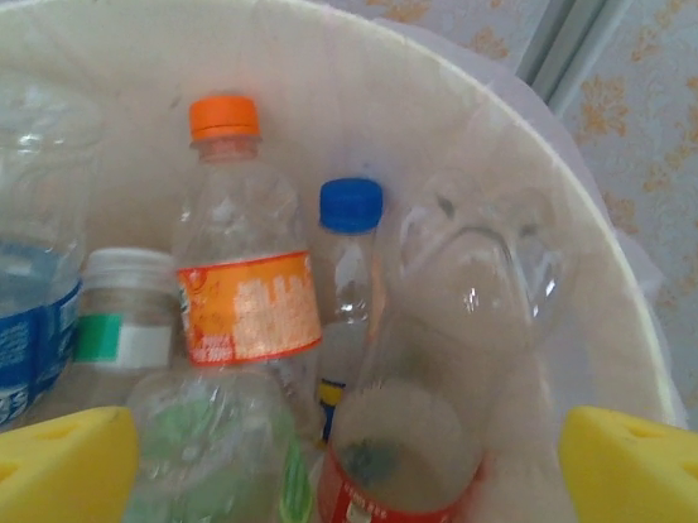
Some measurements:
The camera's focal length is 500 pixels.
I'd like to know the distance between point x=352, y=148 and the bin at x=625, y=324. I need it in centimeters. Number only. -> 13.7
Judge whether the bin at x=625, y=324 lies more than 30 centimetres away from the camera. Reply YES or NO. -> NO
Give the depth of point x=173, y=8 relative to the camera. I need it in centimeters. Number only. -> 18.6
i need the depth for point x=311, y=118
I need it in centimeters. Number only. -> 22.2
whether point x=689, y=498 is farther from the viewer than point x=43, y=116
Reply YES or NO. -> NO
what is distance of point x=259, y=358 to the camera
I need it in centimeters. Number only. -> 20.3
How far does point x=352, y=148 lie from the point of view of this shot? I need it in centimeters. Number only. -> 22.7
